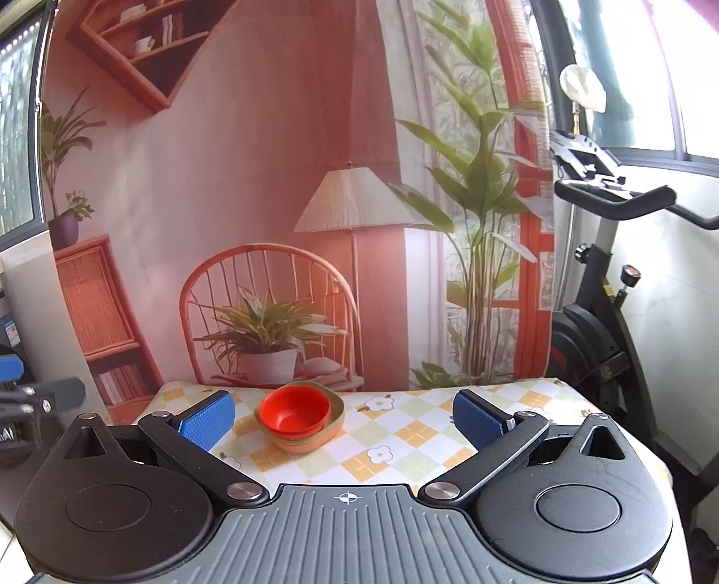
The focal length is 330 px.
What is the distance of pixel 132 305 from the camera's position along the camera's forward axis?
27.76 inches

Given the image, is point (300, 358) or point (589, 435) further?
point (300, 358)

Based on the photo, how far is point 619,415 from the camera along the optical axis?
622 mm

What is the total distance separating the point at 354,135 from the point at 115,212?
1.814ft

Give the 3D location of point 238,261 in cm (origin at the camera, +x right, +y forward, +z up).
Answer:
(-22.4, 68.0, 11.0)

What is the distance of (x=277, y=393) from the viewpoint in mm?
586

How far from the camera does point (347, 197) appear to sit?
25.59 inches

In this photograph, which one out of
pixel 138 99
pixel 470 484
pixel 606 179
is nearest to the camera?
pixel 470 484

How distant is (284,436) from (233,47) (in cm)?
76.6

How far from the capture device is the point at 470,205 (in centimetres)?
67.7

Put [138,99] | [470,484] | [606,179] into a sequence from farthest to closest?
[606,179] > [138,99] > [470,484]

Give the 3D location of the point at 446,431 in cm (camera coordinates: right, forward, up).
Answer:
(17.8, 54.7, -20.8)

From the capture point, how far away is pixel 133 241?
64.0cm

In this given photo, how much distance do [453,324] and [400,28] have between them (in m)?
0.704

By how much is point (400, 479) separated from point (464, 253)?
0.498m

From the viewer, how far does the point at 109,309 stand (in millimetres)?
698

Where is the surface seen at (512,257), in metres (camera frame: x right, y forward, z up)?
(0.397, 0.718, 0.133)

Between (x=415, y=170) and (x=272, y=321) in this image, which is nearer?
(x=415, y=170)

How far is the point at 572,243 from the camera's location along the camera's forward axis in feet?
3.322

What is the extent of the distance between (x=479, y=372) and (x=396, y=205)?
476 mm

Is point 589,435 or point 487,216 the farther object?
point 487,216

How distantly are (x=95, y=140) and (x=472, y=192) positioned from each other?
2.867 ft

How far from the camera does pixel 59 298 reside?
2.921ft
